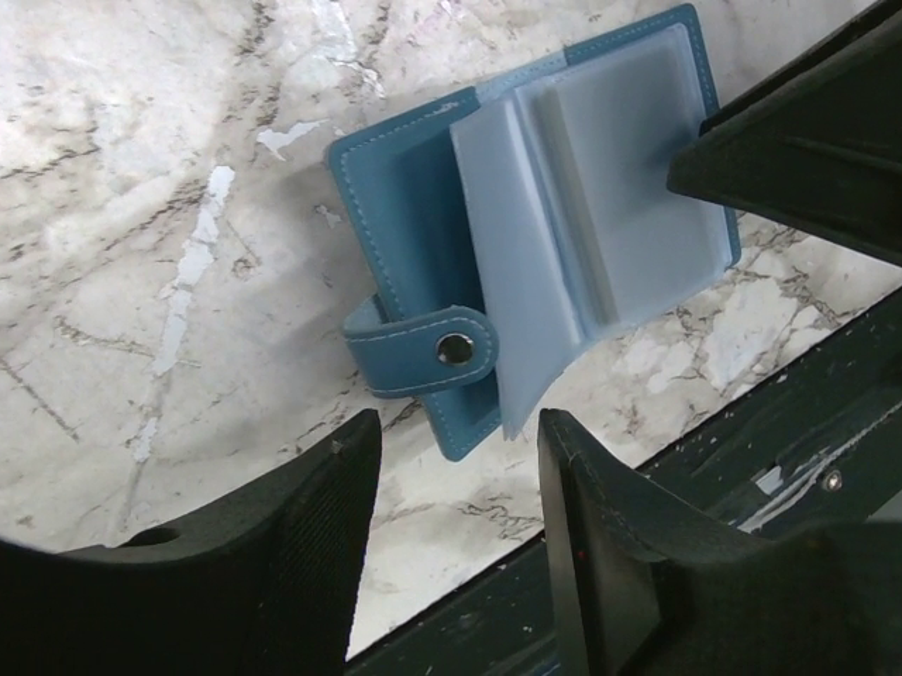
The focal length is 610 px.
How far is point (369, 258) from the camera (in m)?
0.169
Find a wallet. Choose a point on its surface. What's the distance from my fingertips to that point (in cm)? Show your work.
Where the fingertips would meet: pixel (459, 421), depth: about 14.9 cm
Wallet: pixel (530, 238), depth: about 20.3 cm
Forward = object depth - fingertip depth = 20.3 - 14.9 = 5.4 cm
Right of the fingertips: about 2.1 cm
Down from the fingertips: about -5.4 cm
Total distance = sqrt(forward^2 + right^2 + down^2) = sqrt(5.4^2 + 2.1^2 + (-5.4)^2) = 7.9 cm
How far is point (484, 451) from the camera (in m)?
0.232
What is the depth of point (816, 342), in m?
0.299
